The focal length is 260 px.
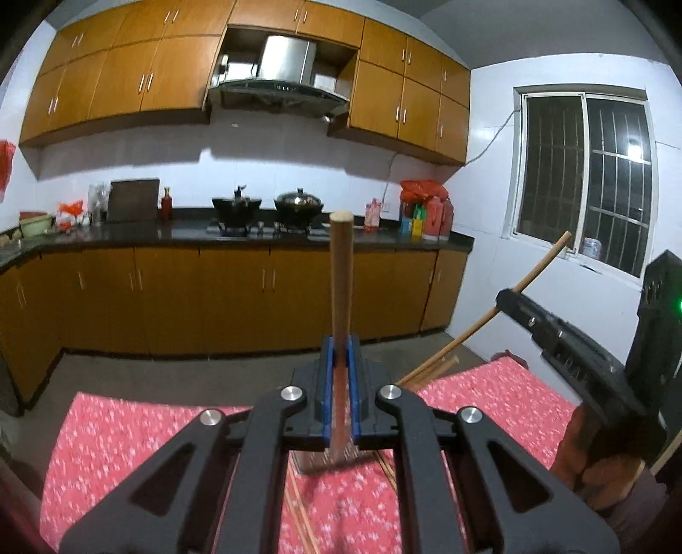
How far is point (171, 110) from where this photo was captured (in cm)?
104.2

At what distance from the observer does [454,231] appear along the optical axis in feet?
6.881

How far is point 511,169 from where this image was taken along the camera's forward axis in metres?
1.512

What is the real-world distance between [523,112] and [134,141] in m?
2.907

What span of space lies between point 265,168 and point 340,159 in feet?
1.906

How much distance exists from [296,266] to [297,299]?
202mm

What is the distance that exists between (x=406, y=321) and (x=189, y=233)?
5.197 ft

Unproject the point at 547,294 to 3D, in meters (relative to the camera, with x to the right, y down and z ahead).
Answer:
(1.363, 0.106, 1.323)

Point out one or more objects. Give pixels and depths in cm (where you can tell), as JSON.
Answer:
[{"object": "wooden chopstick", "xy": [341, 277]}, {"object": "window wall", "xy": [584, 179]}, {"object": "perforated utensil holder", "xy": [324, 463], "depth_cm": 32.9}]

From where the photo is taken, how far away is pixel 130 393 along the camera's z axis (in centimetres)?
94.2

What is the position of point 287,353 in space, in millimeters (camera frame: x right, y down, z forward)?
(-343, 488, 1638)

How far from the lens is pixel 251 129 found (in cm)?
155.4

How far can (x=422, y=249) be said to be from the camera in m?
1.745

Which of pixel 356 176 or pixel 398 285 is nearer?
pixel 398 285

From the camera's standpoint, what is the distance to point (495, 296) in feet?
5.685

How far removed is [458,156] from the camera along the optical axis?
72.96 inches

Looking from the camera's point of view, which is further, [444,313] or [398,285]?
[444,313]

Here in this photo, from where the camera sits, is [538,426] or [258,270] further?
[258,270]
